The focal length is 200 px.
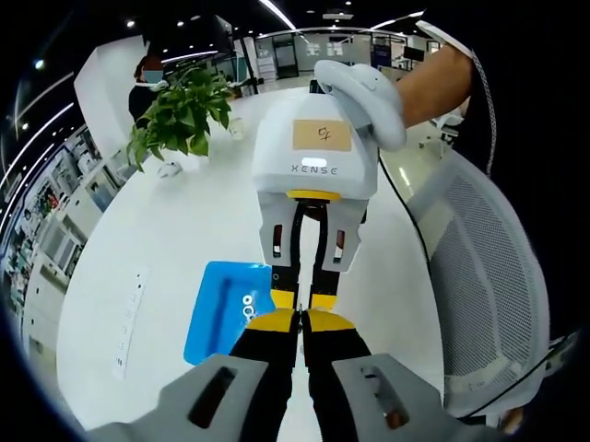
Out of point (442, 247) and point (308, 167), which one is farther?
point (442, 247)

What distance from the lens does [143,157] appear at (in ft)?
1.367

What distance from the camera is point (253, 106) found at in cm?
108.7

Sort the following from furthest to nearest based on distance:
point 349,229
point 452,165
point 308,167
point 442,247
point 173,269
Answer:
point 173,269, point 442,247, point 452,165, point 349,229, point 308,167

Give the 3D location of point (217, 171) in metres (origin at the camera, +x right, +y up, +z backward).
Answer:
(-0.259, 0.160, -0.567)

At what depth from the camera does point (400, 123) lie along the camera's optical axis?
7.5 centimetres

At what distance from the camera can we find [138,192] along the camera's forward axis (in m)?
0.599

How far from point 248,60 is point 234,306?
5.889 ft

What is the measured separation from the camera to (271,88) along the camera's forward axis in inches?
149.17

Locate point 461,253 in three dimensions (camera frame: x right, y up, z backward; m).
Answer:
(0.282, -0.055, -0.248)

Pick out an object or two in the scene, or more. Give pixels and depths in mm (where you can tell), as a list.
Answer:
- mesh chair [479,277]
- container [217,318]: 267 mm

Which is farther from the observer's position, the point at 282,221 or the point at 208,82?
the point at 208,82

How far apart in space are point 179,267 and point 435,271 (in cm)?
51.8

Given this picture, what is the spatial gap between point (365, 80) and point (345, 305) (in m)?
0.277

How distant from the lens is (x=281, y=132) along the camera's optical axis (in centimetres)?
8.0

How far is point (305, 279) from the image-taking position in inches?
11.96

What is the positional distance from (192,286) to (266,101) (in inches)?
48.14

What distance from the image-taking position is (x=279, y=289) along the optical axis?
157mm
